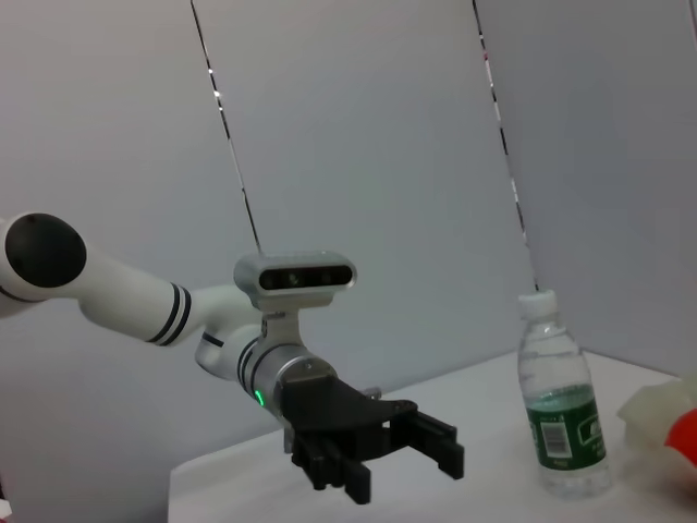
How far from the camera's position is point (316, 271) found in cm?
56.5

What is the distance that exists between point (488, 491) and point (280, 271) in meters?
0.293

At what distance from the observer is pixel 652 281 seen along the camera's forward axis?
30.84 inches

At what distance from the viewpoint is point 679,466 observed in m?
0.503

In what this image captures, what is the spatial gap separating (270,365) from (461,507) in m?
0.227

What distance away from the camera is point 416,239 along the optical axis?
3.272 ft

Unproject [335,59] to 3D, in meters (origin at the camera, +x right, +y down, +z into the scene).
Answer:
(-0.029, -0.294, 0.956)

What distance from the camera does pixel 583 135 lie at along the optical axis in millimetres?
837

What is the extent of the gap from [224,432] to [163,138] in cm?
41.8

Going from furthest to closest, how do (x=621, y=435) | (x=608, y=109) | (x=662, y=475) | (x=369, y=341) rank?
(x=369, y=341)
(x=608, y=109)
(x=621, y=435)
(x=662, y=475)

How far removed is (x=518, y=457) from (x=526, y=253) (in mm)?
430

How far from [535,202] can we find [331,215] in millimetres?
304

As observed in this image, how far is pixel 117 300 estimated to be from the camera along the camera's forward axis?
582mm

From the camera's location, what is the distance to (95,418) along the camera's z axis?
0.891m

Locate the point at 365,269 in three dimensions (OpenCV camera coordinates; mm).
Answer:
(14, 10, 981)

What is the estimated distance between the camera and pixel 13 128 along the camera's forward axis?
0.851 meters

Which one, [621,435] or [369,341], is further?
[369,341]

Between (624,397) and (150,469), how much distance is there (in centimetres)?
62.4

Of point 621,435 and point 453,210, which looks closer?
point 621,435

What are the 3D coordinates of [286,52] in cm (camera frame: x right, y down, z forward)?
(-9.7, -29.8, 93.9)

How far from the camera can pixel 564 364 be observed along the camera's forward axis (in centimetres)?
56.9

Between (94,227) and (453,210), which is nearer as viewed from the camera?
(94,227)

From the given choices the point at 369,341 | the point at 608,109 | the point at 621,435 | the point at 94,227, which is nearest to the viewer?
the point at 621,435
